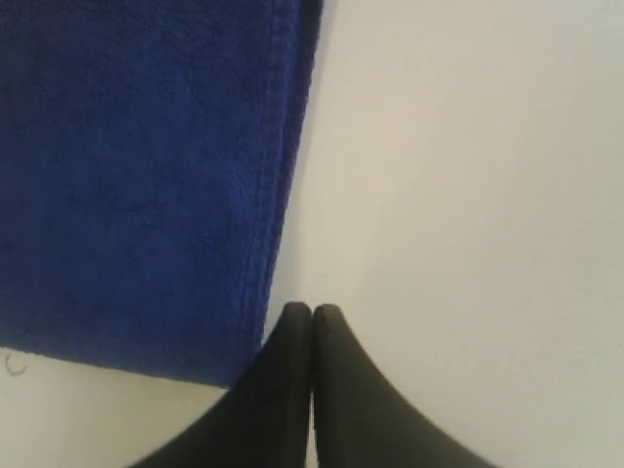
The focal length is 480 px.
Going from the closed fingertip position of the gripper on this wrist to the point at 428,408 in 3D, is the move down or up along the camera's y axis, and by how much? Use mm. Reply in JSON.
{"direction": "down", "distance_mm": 32}

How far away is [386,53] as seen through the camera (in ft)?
0.47

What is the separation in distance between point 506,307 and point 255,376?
0.10 m

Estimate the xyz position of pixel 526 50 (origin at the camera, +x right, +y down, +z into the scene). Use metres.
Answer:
(0.063, -0.048, 0.142)

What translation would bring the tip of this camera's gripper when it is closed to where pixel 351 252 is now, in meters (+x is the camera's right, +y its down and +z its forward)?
(0.013, -0.020, 0.032)

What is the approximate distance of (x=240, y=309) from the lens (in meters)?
0.15

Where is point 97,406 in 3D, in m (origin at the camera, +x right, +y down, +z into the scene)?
(-0.072, 0.065, 0.165)

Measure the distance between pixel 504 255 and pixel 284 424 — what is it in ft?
0.34

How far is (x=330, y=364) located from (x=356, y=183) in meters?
0.07

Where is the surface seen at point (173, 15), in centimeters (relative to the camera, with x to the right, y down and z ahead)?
(-3.9, -5.6, 13.7)

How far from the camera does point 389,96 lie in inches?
5.72

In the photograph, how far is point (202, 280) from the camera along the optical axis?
147 mm

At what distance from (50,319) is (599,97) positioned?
0.18m

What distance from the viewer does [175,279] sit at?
0.15 metres

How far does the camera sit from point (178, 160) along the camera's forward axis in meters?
0.14

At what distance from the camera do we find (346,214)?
15.1cm

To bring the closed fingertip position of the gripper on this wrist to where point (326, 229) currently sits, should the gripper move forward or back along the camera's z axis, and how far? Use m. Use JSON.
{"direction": "forward", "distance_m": 0.032}

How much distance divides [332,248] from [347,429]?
0.286ft

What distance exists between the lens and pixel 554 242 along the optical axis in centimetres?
14.9

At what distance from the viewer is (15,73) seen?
0.14 m

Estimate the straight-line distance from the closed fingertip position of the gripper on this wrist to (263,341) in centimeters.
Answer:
3.9

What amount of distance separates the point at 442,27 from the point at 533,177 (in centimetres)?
5.3
